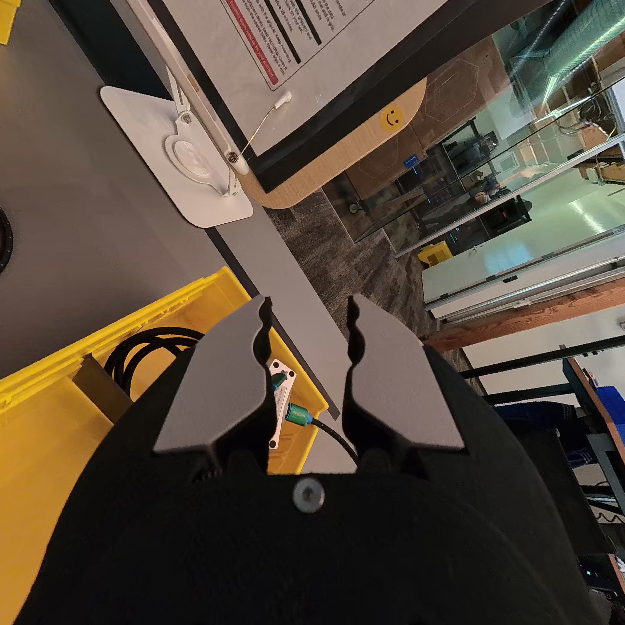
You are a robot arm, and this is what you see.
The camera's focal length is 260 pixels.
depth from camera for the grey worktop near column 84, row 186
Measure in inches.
Maybe 12.0in.
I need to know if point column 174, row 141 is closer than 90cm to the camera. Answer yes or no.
yes
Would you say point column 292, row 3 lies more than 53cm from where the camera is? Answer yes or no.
no
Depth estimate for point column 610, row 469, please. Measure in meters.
About 1.607m from the camera.
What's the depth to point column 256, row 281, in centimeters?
About 46.4cm.
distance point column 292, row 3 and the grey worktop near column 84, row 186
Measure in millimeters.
It comes to 299mm.
